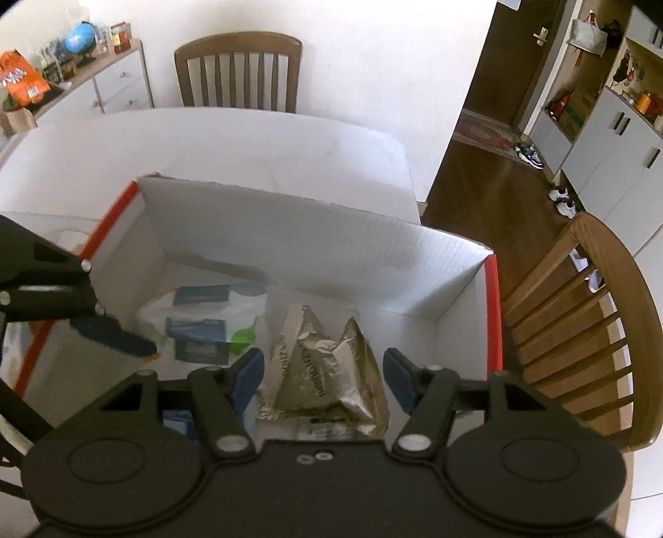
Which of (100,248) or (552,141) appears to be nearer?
(100,248)

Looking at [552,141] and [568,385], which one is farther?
[552,141]

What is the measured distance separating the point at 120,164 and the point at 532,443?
0.542m

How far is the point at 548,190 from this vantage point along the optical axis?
1850 millimetres

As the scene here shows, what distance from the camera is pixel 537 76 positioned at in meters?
1.756

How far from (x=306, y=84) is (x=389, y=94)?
1.018 feet

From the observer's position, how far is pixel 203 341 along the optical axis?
8.13 inches

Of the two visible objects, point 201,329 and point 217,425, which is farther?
point 201,329

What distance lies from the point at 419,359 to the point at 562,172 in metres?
2.477

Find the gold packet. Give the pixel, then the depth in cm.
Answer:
(327, 372), 20.4 cm

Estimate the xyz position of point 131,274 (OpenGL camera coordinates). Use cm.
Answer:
(-16.4, 0.6, -22.5)

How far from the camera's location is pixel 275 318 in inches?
10.45

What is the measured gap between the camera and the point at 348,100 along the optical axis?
1.018 metres

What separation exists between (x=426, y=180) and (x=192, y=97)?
1044 millimetres

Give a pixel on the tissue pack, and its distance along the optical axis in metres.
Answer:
(206, 326), 0.206 metres

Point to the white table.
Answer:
(232, 149)

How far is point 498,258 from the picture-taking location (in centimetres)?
139.1

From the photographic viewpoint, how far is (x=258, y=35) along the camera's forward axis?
775 millimetres

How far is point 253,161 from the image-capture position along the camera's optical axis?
394 mm

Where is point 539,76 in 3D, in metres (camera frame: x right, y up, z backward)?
(1.875, 1.796, -1.739)
